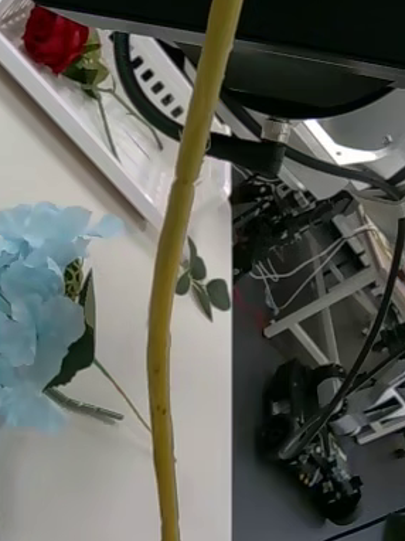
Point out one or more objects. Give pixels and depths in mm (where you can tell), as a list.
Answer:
- red flower (57, 37): 654 mm
- hanging stem (160, 370)

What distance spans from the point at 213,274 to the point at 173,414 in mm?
318

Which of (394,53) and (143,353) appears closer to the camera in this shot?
(394,53)

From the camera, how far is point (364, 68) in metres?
0.101

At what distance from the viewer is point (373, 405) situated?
2411 millimetres

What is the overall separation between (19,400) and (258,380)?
2363mm

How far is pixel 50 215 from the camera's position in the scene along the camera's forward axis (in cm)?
39.5

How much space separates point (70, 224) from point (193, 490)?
297 mm

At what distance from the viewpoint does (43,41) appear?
65.9 cm

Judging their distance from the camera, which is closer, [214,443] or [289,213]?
[214,443]

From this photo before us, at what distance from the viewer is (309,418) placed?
2427 mm

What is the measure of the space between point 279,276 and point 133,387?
3.081 metres

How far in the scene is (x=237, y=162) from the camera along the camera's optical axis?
192 mm

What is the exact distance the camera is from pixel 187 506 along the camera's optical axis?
20.30 inches

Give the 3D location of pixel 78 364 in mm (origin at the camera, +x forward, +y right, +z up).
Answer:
(340, -76, -58)

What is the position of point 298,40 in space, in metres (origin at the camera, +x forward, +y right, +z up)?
(0.097, 0.017, 0.041)

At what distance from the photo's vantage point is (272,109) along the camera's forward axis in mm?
164

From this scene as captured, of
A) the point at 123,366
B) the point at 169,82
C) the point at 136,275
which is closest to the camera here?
the point at 123,366
